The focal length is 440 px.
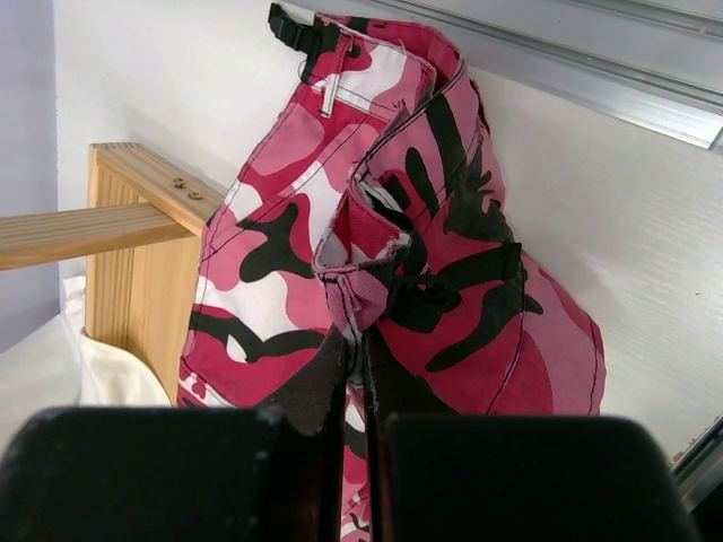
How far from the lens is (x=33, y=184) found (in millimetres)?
557

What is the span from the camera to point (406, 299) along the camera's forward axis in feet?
0.506

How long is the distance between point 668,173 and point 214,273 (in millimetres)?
313

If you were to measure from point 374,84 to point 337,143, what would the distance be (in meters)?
0.047

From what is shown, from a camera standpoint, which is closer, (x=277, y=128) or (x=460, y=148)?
(x=460, y=148)

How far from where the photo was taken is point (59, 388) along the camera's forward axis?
60.5 centimetres

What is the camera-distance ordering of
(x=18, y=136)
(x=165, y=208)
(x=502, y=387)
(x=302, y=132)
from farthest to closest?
(x=18, y=136) → (x=165, y=208) → (x=302, y=132) → (x=502, y=387)

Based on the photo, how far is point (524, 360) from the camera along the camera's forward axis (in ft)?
0.640

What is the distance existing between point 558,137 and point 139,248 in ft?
1.451

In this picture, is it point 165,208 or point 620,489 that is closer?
point 620,489

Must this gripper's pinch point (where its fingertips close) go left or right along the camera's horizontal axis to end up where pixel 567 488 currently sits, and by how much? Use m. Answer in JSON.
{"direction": "right", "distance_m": 0.017}

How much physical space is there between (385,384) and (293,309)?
24.7 cm

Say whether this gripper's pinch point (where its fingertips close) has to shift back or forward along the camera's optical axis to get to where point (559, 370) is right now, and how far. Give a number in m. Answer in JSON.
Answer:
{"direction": "forward", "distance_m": 0.055}

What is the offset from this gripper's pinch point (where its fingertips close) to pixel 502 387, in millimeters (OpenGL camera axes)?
(59, -30, -31)

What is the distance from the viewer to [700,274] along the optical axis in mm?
237

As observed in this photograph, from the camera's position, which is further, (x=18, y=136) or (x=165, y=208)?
(x=18, y=136)

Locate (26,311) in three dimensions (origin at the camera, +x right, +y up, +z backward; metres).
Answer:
(-0.485, -0.058, -0.629)

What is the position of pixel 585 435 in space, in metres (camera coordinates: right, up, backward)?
(0.017, -0.012, -0.033)

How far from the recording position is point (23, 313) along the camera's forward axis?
628 millimetres

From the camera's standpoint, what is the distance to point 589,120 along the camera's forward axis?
0.247 metres

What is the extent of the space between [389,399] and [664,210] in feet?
0.763

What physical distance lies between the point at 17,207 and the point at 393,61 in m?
0.534

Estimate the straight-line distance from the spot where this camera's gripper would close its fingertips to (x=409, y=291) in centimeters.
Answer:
2.2

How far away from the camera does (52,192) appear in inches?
22.78

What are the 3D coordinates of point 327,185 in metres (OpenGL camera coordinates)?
(-0.025, 0.059, -0.308)

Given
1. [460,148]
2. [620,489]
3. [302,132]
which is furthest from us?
[302,132]

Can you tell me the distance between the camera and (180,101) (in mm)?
412
